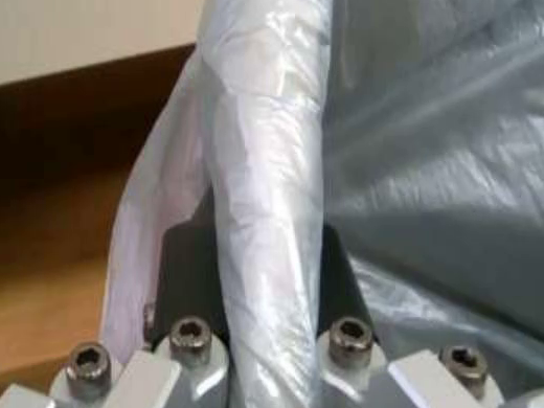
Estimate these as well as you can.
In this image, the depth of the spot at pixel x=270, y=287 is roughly 0.10m.
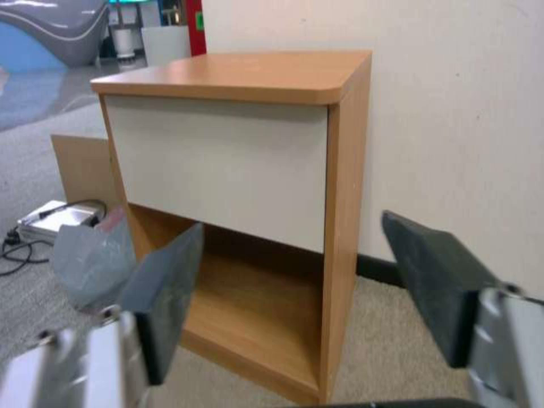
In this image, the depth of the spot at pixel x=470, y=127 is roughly 0.58m.
